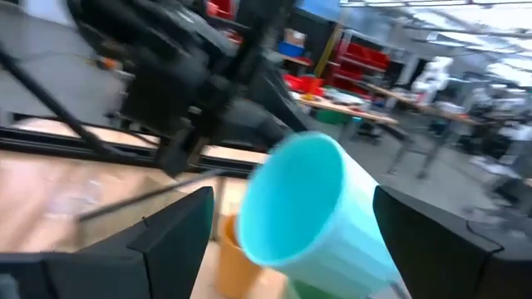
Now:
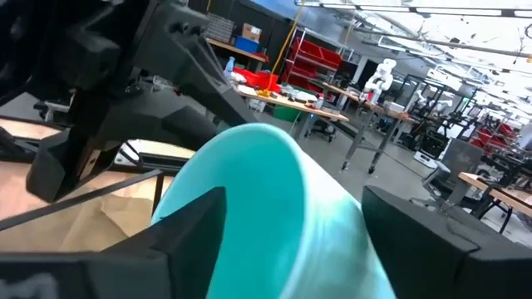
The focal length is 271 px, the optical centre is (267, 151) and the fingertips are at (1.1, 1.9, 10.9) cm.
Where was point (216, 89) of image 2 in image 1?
[287, 106]
